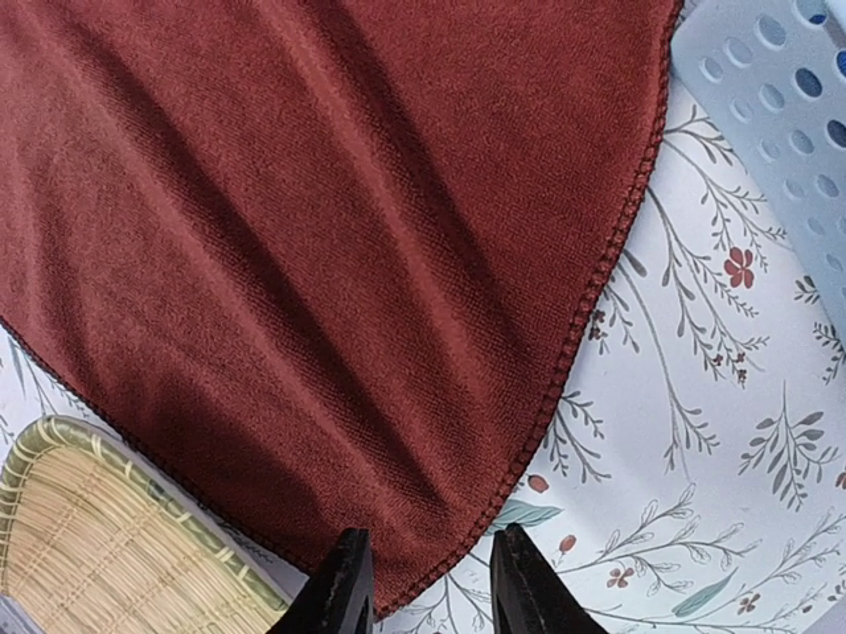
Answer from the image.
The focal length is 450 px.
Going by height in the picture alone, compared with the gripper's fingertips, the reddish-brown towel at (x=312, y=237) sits higher.
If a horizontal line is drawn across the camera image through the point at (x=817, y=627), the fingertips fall above it.
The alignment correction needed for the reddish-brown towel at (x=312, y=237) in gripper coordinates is 1.4 inches to the left and 2.0 inches up.
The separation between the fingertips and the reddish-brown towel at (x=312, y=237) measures 3.7 inches.
